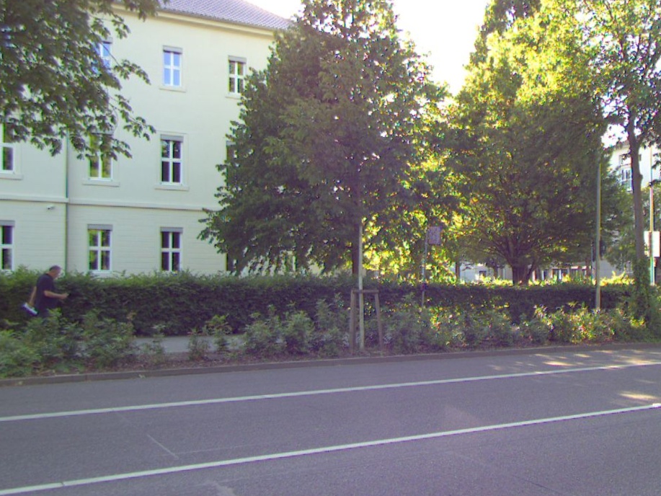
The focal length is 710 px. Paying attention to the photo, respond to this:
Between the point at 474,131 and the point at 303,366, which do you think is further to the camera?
the point at 474,131

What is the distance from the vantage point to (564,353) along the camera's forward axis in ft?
45.2

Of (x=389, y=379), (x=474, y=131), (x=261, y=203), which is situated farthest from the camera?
(x=474, y=131)

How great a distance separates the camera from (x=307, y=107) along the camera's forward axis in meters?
13.9

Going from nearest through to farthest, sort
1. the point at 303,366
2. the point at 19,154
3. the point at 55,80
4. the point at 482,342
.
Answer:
the point at 303,366, the point at 55,80, the point at 482,342, the point at 19,154

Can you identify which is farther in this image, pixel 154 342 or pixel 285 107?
pixel 154 342

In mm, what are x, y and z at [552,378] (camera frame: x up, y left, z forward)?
(-1816, -3238, 10028)

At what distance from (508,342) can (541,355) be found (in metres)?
1.71

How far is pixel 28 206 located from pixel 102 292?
1501 cm

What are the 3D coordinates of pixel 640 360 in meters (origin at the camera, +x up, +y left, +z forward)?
(-1.93, -5.57, 12.22)

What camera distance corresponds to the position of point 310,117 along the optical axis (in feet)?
50.6

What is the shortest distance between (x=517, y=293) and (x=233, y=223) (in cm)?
999

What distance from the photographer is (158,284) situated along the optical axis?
18372mm

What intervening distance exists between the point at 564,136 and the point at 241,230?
10.9 metres

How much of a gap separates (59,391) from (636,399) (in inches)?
288

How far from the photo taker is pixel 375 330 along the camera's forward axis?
14.7m

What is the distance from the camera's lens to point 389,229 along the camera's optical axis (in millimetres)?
22548

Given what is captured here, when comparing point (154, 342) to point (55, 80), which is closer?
point (55, 80)

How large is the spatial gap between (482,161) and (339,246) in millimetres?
5884

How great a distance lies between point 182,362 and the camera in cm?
1231

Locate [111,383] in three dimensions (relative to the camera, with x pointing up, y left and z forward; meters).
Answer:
(-1.85, 3.08, 10.40)

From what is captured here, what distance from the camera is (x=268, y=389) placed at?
9495mm

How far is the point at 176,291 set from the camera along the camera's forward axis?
1862cm
